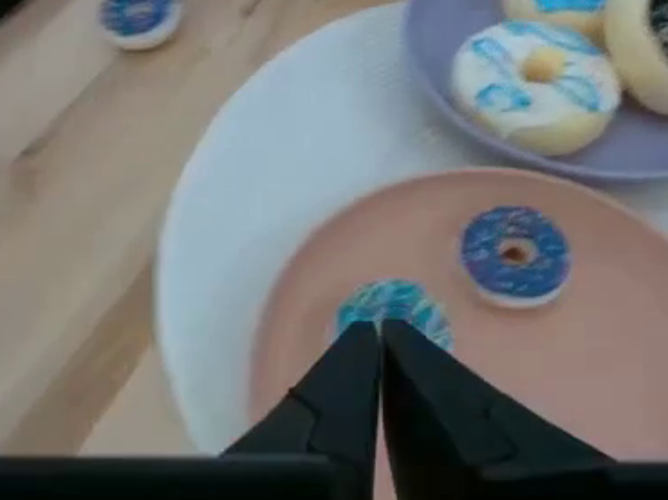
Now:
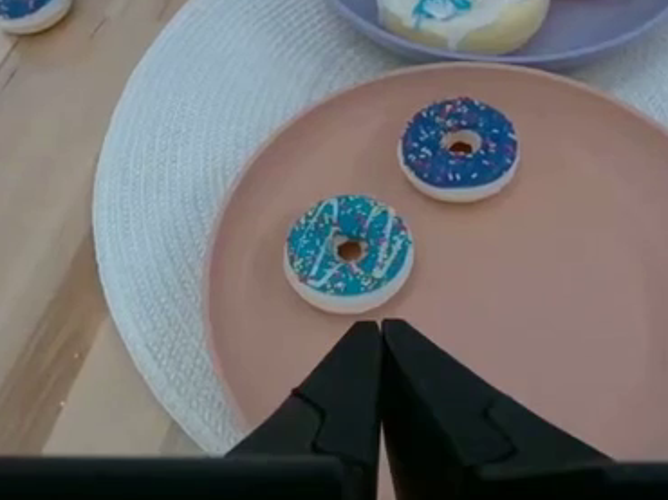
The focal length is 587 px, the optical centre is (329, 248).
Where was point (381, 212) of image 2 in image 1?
[427, 307]
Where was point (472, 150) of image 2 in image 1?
[526, 261]
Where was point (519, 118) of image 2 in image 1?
[574, 235]
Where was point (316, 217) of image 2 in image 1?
[368, 296]
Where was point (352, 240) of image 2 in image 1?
hidden
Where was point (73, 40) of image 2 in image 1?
[171, 65]
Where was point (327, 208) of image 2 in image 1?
[379, 290]
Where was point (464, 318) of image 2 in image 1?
hidden
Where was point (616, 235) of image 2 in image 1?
[648, 370]
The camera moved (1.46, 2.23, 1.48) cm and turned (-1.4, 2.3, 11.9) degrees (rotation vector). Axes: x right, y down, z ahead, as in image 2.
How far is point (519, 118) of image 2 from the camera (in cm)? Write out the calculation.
Same point in image 1: (574, 235)
Lens distortion: small
Without the rotation = (574, 235) rotated by (1.4, -2.3, -11.9) degrees = (538, 174)
Parallax in y = 174 - 118 = 56 px
Pixels from centre = 174 - 248 = -74 px
Depth = (focal length · move down - pixels from centre · move ahead) / parallax = (587 · 2.23 - (-74) · 1.48) / 56 = (1309.01 - (-109.52)) / 56 = 1418.53 / 56 = 25.3 cm
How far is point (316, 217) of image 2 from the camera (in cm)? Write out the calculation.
Same point in image 1: (368, 296)
Lens distortion: small
Without the rotation = (368, 296) rotated by (1.4, -2.3, -11.9) degrees = (352, 275)
Parallax in y = 275 - 217 = 58 px
Pixels from centre = 275 - 248 = 27 px
Depth = (focal length · move down - pixels from centre · move ahead) / parallax = (587 · 2.23 - 27 · 1.48) / 58 = (1309.01 - 39.96) / 58 = 1269.05 / 58 = 21.9 cm
